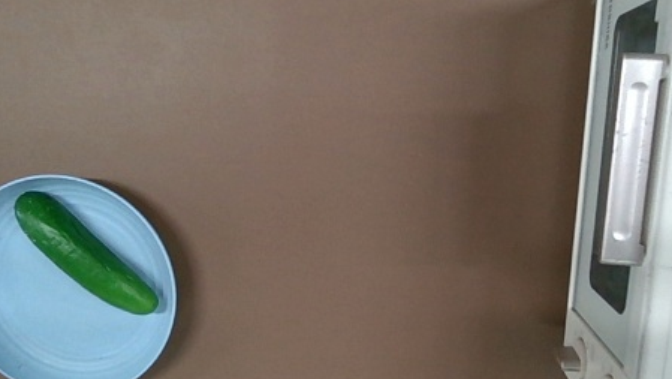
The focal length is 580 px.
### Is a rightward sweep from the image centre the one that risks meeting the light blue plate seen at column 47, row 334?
No.

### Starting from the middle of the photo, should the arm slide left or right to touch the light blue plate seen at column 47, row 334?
Left.

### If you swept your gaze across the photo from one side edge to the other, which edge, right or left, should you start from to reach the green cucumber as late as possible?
Right.

